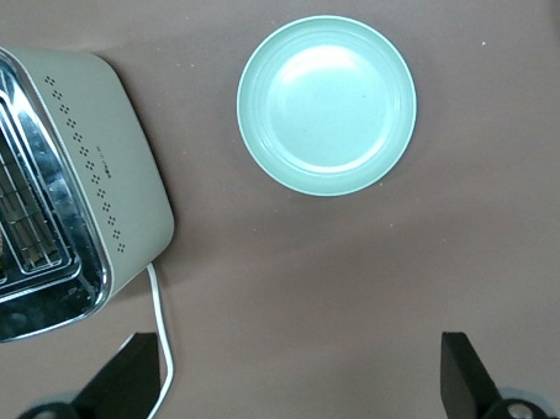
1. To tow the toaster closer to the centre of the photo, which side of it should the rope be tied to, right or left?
right
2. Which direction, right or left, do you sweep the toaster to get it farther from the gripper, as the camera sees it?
left
